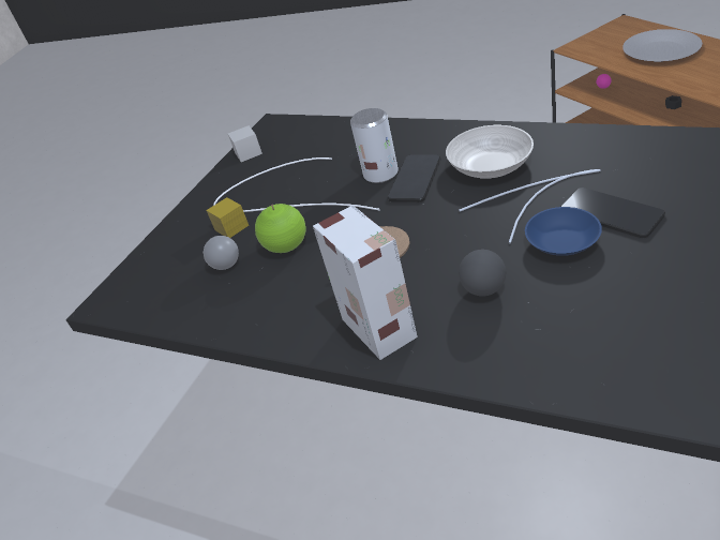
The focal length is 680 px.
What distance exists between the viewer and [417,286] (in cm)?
101.4

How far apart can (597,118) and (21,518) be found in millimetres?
2076

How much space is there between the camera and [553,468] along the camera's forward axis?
5.540 ft

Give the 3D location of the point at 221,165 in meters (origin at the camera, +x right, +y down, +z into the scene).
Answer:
(-0.287, -0.217, 1.422)

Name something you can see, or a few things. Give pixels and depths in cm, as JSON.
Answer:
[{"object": "bowl", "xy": [490, 150], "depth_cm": 124.5}, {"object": "can", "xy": [374, 145], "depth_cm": 119.4}, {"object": "phone", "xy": [617, 212], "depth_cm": 103.2}, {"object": "ball", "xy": [221, 252], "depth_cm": 110.8}]

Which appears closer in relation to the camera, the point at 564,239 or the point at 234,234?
the point at 564,239

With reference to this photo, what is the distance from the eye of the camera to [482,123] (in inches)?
52.57

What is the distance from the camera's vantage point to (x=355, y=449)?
1.864 meters

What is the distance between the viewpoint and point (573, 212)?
3.403ft

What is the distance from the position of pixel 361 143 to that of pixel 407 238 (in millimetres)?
212

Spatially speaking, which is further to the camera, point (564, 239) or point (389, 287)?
point (564, 239)

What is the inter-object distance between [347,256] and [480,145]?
1.772 ft

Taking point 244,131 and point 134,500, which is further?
point 134,500

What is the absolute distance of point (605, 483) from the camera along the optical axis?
162.7 cm

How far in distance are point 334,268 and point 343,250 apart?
0.065 metres

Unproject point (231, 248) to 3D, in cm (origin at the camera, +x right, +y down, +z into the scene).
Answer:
(-20.8, -3.6, 111.9)

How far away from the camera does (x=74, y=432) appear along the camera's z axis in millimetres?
2140

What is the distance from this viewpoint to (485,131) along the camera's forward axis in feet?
4.102
